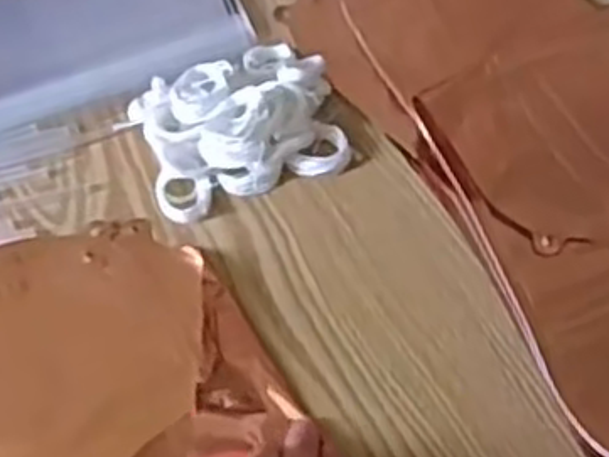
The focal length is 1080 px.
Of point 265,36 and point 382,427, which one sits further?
point 265,36

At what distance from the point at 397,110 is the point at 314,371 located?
0.16m

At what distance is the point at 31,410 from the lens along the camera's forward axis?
50.6cm

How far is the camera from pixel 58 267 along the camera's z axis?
0.55 meters

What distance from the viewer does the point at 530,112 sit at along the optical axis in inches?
21.31

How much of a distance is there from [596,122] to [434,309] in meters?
0.13

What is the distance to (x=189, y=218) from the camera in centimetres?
55.0

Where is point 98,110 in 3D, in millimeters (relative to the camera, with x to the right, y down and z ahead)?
(-112, -65, 604)

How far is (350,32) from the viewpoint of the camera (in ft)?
1.99

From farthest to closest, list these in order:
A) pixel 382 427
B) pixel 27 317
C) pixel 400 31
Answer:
pixel 400 31
pixel 27 317
pixel 382 427

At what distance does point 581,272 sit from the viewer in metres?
0.50

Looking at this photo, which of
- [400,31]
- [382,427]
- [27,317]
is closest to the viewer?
[382,427]

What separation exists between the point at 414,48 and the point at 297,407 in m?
0.22

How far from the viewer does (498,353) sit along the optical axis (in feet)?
1.59

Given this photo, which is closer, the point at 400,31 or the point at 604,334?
the point at 604,334

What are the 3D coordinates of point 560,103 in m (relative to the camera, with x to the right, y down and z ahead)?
(0.131, -0.064, 0.543)

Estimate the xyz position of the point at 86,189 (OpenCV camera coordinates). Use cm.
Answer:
(-11.3, -2.0, 57.6)

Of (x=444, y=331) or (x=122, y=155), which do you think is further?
(x=122, y=155)

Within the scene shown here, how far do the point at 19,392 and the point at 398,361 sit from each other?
0.579 ft

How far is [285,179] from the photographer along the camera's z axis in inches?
22.15

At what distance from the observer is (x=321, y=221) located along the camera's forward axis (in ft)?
1.79

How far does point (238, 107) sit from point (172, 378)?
5.74 inches

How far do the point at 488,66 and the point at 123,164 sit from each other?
198 millimetres
